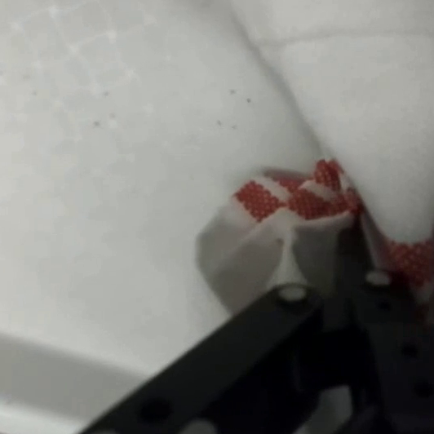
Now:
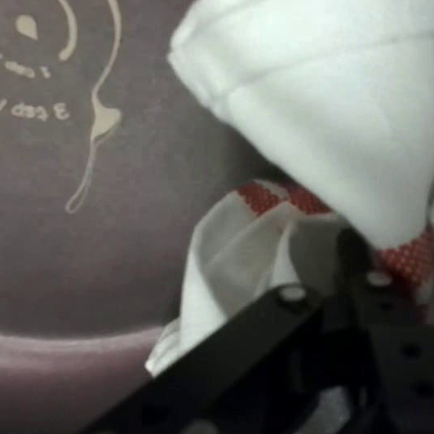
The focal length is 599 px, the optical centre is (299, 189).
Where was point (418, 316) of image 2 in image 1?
on the gripper
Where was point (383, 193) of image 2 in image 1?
moved
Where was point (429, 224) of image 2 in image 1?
moved
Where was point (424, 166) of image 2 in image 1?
moved
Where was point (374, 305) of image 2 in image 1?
on the gripper
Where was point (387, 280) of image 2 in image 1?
on the gripper
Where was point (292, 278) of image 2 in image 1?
moved
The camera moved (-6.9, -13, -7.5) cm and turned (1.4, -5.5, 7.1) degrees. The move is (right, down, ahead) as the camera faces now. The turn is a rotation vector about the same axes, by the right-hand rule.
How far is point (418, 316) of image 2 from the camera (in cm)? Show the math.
Match in image 1: it moves with the camera, so can't triangulate
Estimated depth ≈ 11.5 cm
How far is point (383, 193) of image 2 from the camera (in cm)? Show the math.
Match in image 1: it moved, so can't triangulate
Estimated depth ≈ 13.7 cm
